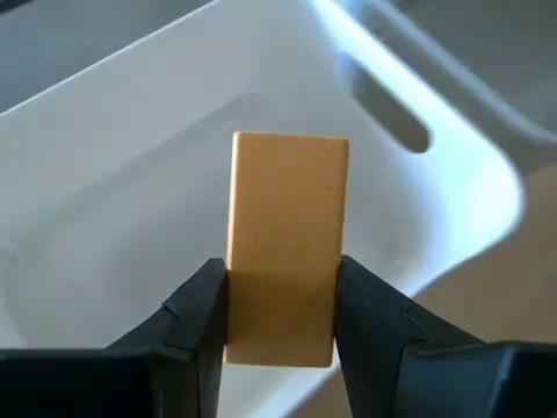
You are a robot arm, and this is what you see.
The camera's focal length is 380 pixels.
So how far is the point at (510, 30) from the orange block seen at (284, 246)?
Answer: 27.1 centimeters
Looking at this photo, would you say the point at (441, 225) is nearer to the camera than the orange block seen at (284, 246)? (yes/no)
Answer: no
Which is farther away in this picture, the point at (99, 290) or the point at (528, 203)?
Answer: the point at (528, 203)
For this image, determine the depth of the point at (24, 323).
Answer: 16.4 centimeters
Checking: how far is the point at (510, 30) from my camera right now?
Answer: 27.1 centimeters
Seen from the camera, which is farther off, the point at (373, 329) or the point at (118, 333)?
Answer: the point at (118, 333)
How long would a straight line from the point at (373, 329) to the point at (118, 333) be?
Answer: 13.8 centimeters
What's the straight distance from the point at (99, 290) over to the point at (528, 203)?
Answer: 24.0 centimeters
